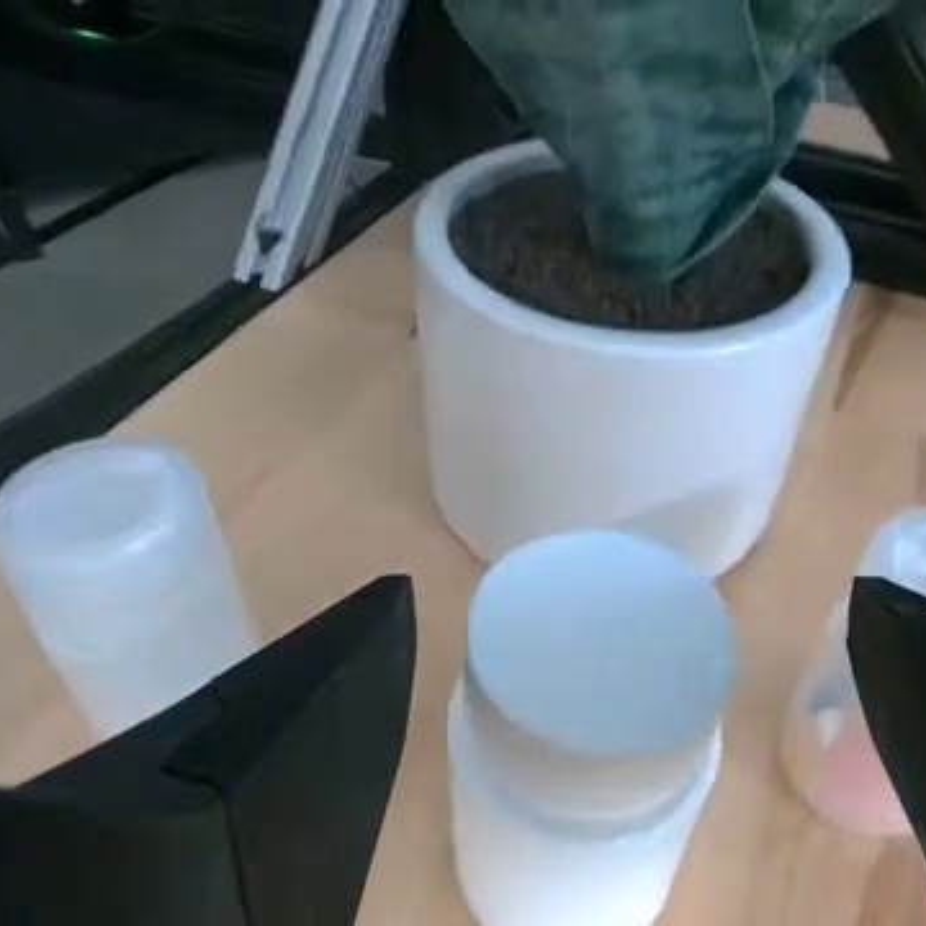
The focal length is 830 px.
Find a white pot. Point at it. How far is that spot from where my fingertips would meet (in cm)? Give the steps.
Where the fingertips would meet: at (647, 604), depth ~ 10.9 cm
White pot: at (605, 428), depth ~ 16.0 cm
Forward = object depth - fingertip depth = 16.0 - 10.9 = 5.1 cm
Right of the fingertips ~ -0.3 cm
Down from the fingertips ~ -2.5 cm
Straight-line distance = sqrt(forward**2 + right**2 + down**2) = sqrt(5.1**2 + (-0.3)**2 + (-2.5)**2) = 5.7 cm
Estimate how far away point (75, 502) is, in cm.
12.8
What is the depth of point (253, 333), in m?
0.27
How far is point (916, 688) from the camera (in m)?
0.09
